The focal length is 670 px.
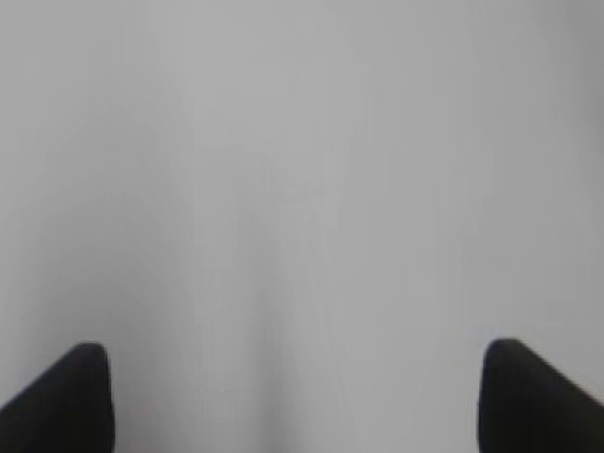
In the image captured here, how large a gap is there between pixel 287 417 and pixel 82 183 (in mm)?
172

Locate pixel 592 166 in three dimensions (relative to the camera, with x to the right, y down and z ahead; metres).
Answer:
(0.166, -0.035, 0.390)

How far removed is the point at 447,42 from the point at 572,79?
0.08 metres

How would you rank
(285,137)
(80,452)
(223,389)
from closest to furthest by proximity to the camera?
1. (80,452)
2. (223,389)
3. (285,137)

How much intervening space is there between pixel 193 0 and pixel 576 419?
40.3cm

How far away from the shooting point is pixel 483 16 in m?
0.44

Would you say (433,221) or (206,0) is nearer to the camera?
(433,221)

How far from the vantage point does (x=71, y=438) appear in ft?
0.33

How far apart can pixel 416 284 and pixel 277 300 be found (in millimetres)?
73

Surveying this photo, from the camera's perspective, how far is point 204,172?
0.38 metres

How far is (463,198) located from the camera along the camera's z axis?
0.38 m

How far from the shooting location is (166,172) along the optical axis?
379 mm

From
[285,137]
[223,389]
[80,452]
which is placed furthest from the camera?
[285,137]

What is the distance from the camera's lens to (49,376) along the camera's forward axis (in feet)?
0.34

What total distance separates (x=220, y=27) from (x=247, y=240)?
0.15 m

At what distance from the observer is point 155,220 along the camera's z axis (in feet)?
1.20

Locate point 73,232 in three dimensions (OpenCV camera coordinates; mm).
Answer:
(-124, 3, 360)

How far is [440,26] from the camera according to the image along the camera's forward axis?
434 millimetres

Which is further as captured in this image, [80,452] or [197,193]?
[197,193]

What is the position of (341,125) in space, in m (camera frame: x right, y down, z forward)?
(0.024, -0.061, 0.397)

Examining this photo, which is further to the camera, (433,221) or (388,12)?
(388,12)

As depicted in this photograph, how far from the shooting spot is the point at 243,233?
0.36 m

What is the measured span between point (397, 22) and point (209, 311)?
0.23 metres
